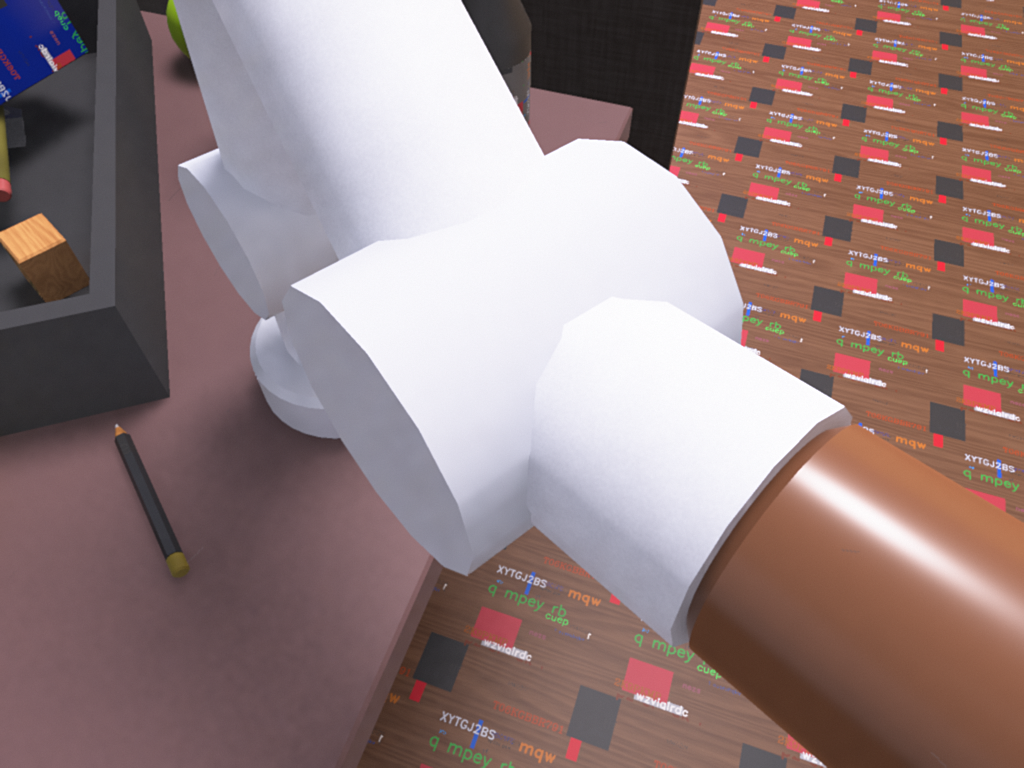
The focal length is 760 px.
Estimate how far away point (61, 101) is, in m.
0.60
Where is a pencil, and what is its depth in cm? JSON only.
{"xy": [151, 504], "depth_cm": 38.0}
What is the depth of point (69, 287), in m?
0.47
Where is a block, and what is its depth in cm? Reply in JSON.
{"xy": [44, 258], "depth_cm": 44.6}
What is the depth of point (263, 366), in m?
0.40
